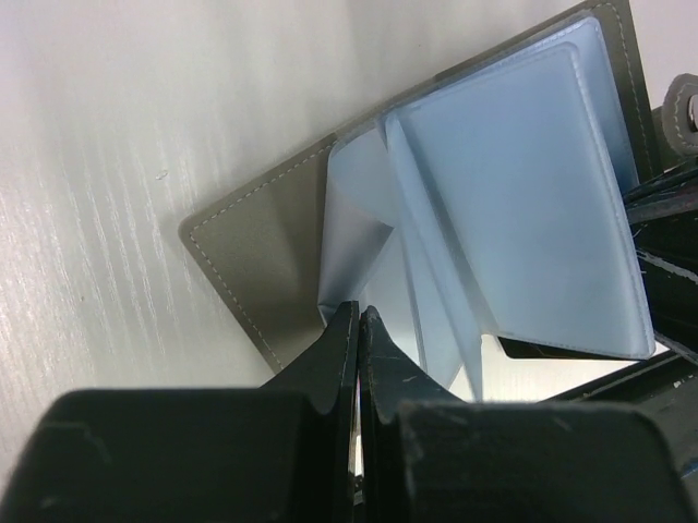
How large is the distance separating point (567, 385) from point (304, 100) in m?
0.185

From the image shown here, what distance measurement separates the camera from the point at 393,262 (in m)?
0.141

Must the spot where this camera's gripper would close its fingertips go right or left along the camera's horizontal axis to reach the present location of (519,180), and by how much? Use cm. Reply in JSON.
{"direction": "right", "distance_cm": 4.4}

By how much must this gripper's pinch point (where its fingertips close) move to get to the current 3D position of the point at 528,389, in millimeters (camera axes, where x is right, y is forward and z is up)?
(82, 54, -42)

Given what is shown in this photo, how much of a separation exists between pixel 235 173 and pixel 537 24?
13.3 centimetres

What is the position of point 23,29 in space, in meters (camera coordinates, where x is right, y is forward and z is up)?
(-0.084, 0.108, 0.059)

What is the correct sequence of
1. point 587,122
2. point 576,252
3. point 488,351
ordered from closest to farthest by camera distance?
point 587,122, point 576,252, point 488,351

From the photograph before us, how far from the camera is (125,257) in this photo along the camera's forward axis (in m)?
0.126

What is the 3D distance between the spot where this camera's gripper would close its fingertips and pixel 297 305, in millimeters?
21

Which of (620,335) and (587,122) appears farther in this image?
(620,335)

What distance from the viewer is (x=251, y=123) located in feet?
0.436

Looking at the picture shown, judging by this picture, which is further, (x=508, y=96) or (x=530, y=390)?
(x=530, y=390)

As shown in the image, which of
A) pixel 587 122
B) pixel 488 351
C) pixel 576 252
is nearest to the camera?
pixel 587 122

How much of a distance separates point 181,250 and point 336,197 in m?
0.052

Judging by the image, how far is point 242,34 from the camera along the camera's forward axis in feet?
0.418

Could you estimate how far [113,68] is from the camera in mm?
116

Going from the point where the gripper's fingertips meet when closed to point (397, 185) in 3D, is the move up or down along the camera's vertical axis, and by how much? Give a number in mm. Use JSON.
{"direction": "up", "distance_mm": 43}

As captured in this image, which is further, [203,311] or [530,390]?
[530,390]

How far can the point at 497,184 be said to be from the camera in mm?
120

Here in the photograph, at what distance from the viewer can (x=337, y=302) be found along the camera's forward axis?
148 mm

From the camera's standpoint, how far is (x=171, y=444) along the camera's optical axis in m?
0.031

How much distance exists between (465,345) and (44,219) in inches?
5.47

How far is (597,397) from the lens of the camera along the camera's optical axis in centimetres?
22.8

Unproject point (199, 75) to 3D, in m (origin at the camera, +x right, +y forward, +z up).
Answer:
(-0.046, 0.125, 0.055)

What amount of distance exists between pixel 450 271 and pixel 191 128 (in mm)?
94

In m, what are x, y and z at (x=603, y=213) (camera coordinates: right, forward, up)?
(0.065, 0.110, 0.013)

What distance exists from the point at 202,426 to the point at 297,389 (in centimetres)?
4.7
